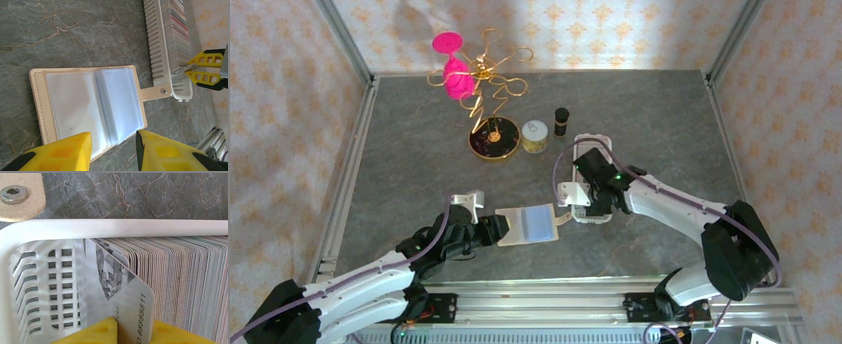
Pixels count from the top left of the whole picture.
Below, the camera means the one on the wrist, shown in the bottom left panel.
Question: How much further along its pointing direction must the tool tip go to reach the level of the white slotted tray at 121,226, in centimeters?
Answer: I'd say 1.8 cm.

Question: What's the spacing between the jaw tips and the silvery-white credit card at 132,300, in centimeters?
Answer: 2.5 cm from the fingertips.

